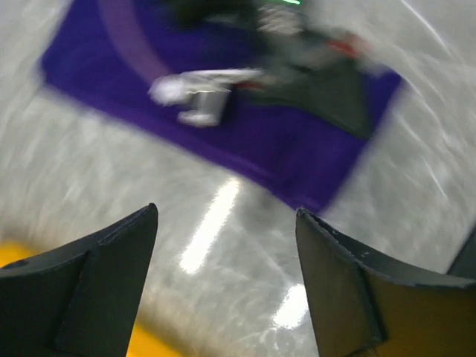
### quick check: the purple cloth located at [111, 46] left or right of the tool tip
Left

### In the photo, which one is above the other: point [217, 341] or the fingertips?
The fingertips

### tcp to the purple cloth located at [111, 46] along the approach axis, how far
10.2 in

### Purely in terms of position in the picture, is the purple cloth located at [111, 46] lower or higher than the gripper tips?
Higher

